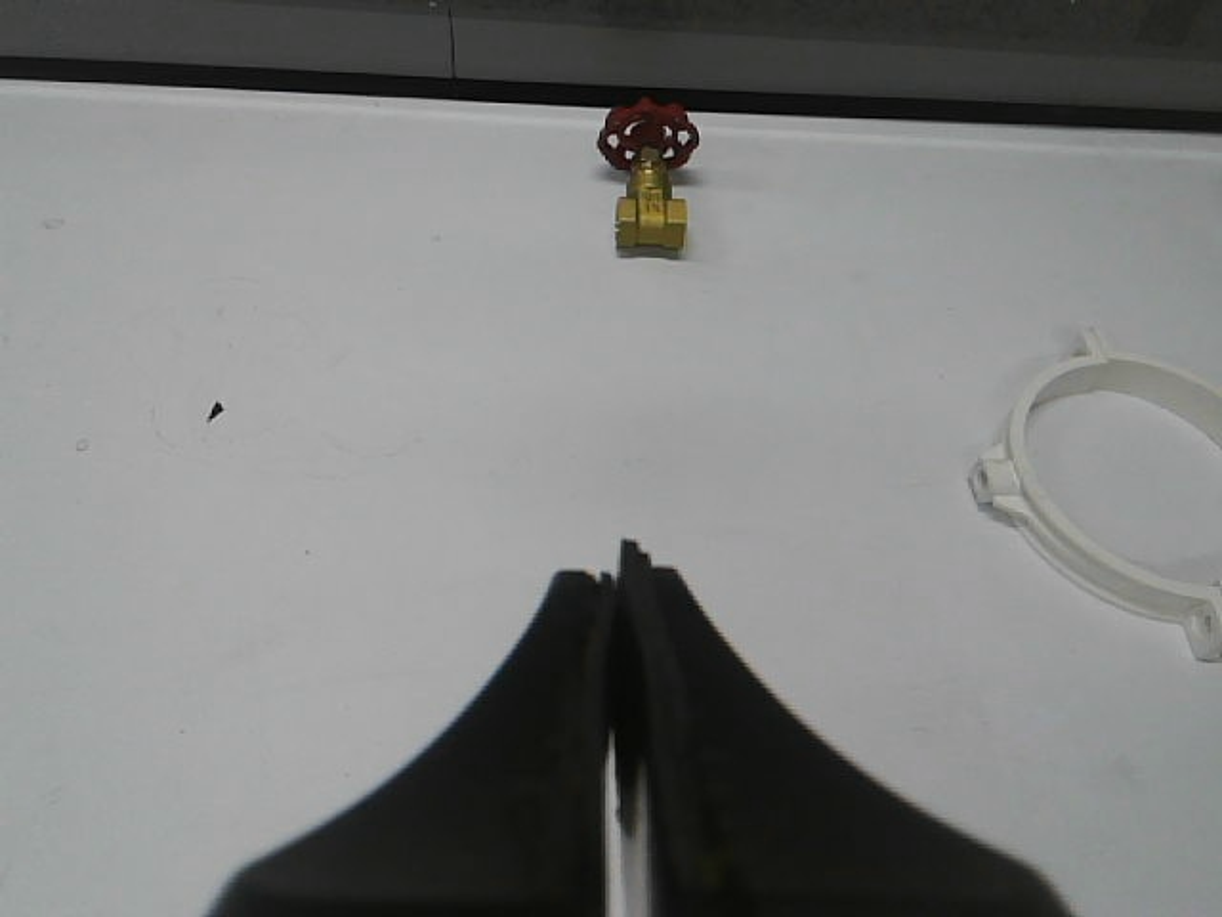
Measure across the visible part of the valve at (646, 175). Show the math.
Physical size ≈ 7.3 cm
Edge pixels: (644, 246), (649, 99)
Size in the image = √((649 − 644)² + (246 − 99)²) = 147 px
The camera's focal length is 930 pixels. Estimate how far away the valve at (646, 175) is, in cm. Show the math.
Depth = focal length × physical size ÷ size in the image = 930 × 7.3 ÷ 147 = 46.2 cm
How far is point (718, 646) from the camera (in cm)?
9.9
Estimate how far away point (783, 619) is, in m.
0.356
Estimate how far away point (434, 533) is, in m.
0.369
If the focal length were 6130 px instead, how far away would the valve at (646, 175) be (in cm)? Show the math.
Depth = focal length × physical size ÷ size in the image = 6130 × 7.3 ÷ 147 = 304.4 cm
